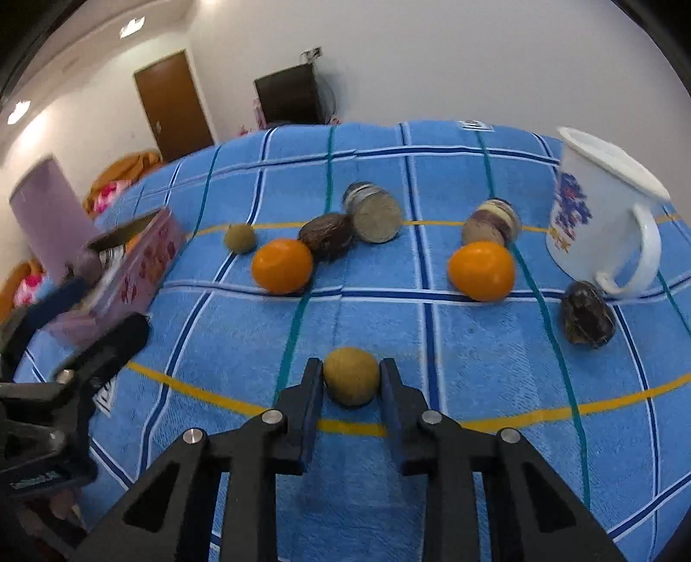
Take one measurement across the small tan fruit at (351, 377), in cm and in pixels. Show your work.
True size ~ 2.8 cm
Edge pixels: (350, 346), (353, 408)
Size in pixels = sqrt((353 - 350)**2 + (408 - 346)**2) = 62 px
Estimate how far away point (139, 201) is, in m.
0.291
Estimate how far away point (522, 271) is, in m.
0.157
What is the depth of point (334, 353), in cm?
11.7
